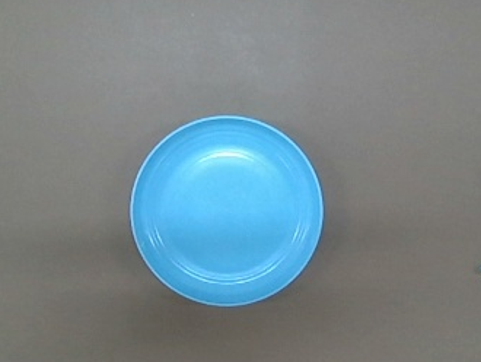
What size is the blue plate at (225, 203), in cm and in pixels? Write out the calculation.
Physical span ≈ 19.6 cm
Edge pixels: (131, 210), (322, 210)
Span in pixels = 322 - 131 = 191 px
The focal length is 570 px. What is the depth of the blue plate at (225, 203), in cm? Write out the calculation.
Distance = focal length × physical span / span in pixels = 570 × 19.6 / 191 = 58.5 cm
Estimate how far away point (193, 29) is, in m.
0.585
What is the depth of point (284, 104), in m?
0.596
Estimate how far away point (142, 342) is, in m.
0.617
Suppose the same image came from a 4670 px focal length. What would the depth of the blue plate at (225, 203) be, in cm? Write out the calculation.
Distance = focal length × physical span / span in pixels = 4670 × 19.6 / 191 = 479.2 cm
